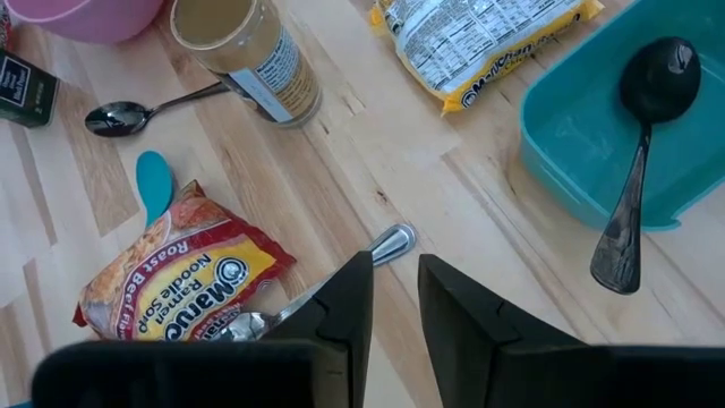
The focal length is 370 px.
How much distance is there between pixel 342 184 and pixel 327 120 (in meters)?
0.058

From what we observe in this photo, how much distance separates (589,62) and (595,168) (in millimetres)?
68

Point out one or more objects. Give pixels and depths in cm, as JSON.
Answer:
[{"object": "metal spoon", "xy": [391, 240], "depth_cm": 26.7}, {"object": "red ramen packet", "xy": [181, 272], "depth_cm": 25.4}]

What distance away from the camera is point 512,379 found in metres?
0.052

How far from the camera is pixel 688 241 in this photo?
0.737ft

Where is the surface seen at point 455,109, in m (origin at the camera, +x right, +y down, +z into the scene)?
(0.066, -0.068, 0.260)

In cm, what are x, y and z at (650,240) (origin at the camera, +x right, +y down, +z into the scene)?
(18.1, 2.2, 22.9)

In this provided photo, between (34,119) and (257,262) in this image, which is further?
(34,119)

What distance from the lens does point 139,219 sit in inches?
12.93

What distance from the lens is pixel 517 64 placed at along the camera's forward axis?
267 mm

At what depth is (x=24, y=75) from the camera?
14.37 inches

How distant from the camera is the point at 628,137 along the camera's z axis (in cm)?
24.3

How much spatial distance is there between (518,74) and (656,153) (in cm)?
10.6

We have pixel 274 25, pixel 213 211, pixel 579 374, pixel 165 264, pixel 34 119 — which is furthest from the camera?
pixel 34 119

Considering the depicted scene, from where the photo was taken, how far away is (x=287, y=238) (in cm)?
28.9

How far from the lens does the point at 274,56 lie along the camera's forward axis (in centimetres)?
23.5

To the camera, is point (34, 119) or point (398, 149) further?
point (34, 119)

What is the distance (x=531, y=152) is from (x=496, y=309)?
0.169 meters
